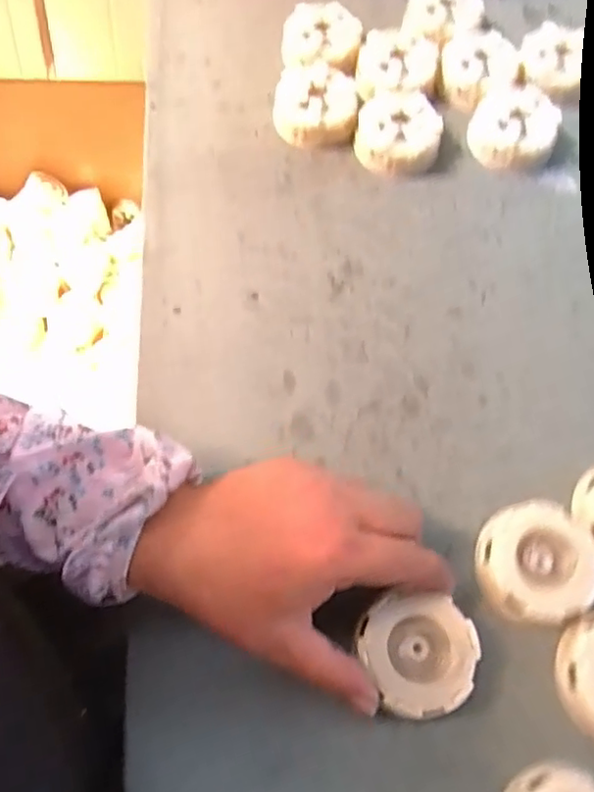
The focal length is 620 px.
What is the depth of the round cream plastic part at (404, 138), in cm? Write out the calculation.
Edges: (354, 132), (443, 132)
Real size ≈ 6.7 cm
Size in pixels = 443 - 354 = 89 px
Distance from the camera = focal length * real size / size in pixels = 620 * 6.7 / 89 = 46.7 cm
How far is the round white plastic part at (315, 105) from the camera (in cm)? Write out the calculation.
Edges: (272, 106), (358, 106)
Real size ≈ 6.6 cm
Size in pixels = 358 - 272 = 86 px
Distance from the camera = focal length * real size / size in pixels = 620 * 6.6 / 86 = 47.6 cm
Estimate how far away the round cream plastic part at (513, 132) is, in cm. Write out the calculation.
Edges: (467, 128), (559, 127)
Real size ≈ 7.1 cm
Size in pixels = sqrt((559 - 467)^2 + (128 - 127)^2) = 92 px
Distance from the camera = focal length * real size / size in pixels = 620 * 7.1 / 92 = 47.8 cm
